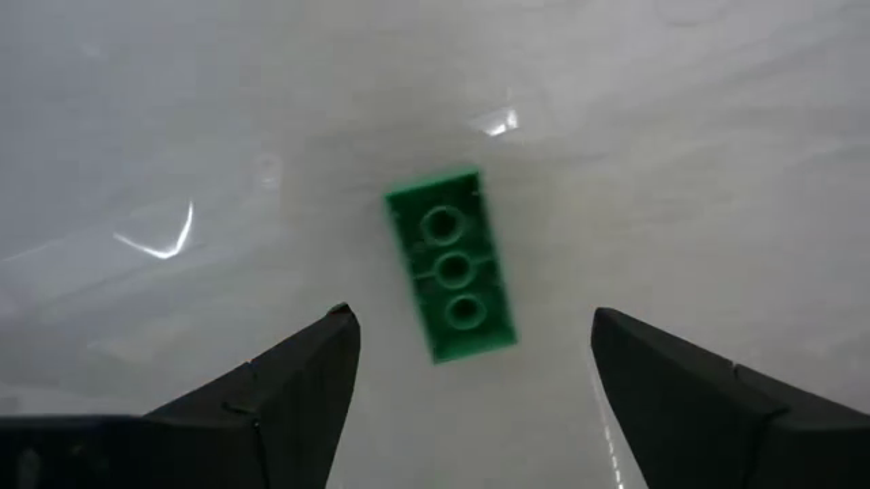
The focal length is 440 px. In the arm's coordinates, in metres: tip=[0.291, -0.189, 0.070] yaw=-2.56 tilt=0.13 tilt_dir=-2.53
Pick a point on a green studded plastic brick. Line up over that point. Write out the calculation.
Green studded plastic brick: at (437, 205)
Spot straight below the gripper: (454, 268)
Error right in the image: about -0.006 m
Error up in the image: about 0.020 m
Image right, in the arm's axes = (cos(yaw), sin(yaw)) = (cos(-2.56), sin(-2.56)) = (-0.836, -0.549)
Image up, in the arm's axes = (-sin(yaw), cos(yaw)) = (0.549, -0.836)
Move = error right * image right + error up * image up = -0.006 * (-0.836, -0.549) + 0.020 * (0.549, -0.836) = (0.016, -0.013) m
New position = tip + move = (0.291, -0.189) + (0.016, -0.013) = (0.307, -0.202) m
Length of the move = sqrt(0.016^2 + (-0.013)^2) = 0.021 m
Lined up already (within 0.02 m)? 0.021 >= 0.02, so no
